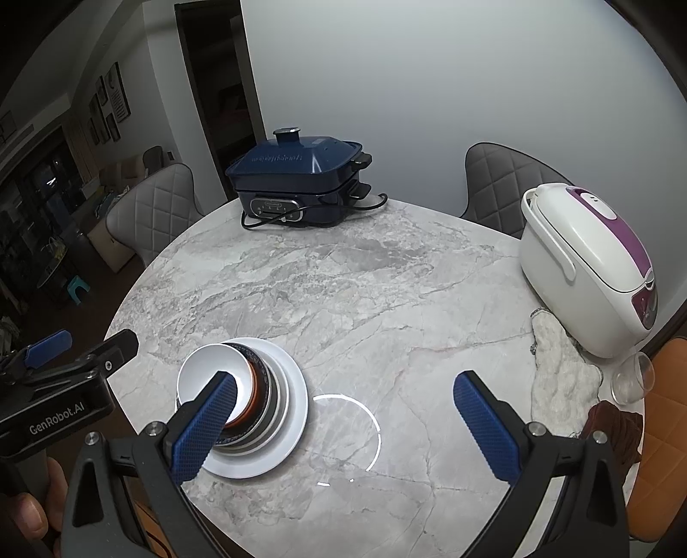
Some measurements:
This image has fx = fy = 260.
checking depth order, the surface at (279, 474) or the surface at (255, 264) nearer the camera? the surface at (279, 474)
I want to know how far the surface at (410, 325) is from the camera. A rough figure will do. 42 cm
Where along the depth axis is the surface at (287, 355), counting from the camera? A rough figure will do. 38 cm
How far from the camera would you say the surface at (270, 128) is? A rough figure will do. 113 cm
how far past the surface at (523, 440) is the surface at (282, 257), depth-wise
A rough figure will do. 49 cm
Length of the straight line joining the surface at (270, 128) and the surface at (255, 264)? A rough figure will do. 102 cm
